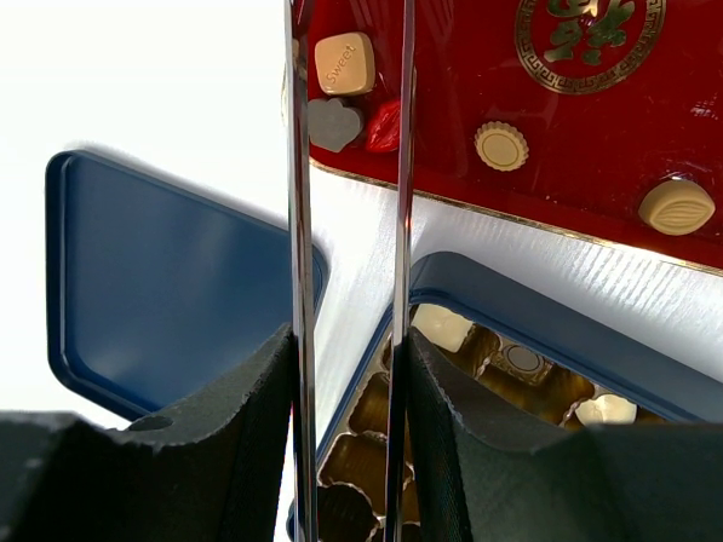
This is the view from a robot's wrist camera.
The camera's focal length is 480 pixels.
1. what is distance between the point at (514, 357) and the point at (405, 6)
In millimeters, please.
165 millimeters
2. How far is the point at (563, 276) from me, looking through this camera (millimeters)?
229 millimeters
3. Checking: how far is the point at (424, 495) from my camera right now (millimeters)?
94 millimeters
4. From the camera's point of view, which is nearer: the point at (659, 92) or the point at (189, 413)?
the point at (189, 413)
5. Has the point at (405, 6) got more than 500 millimeters of space between it and the camera?
nope
